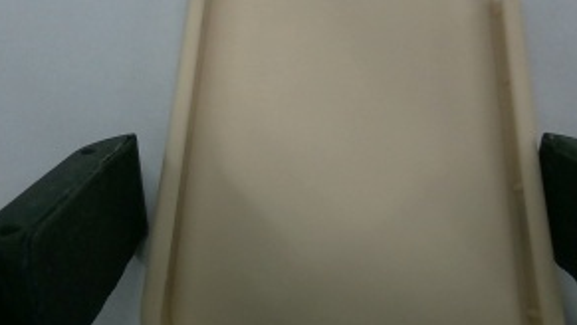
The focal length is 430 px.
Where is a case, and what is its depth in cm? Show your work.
Location: (346, 88)
Endpoints: (171, 126), (532, 126)
Apparent size = 532 - 171 = 361 px
Actual size ≈ 7.4 cm
Distance = focal length · actual size / apparent size = 430 · 7.4 / 361 = 8.8 cm
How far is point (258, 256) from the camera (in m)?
0.085
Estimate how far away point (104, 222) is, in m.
0.072
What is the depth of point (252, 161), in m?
0.090
